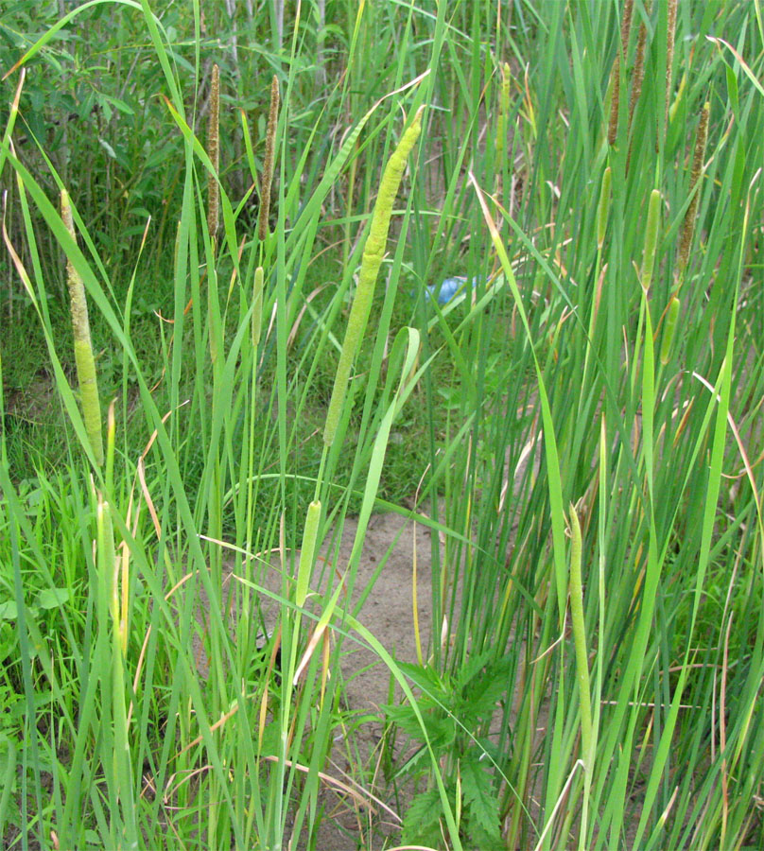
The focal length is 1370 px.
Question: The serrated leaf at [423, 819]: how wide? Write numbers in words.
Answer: four centimetres

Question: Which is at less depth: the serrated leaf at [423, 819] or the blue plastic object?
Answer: the serrated leaf

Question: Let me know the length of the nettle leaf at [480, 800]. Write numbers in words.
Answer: ten centimetres

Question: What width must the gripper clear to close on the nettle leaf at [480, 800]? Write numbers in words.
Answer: four centimetres

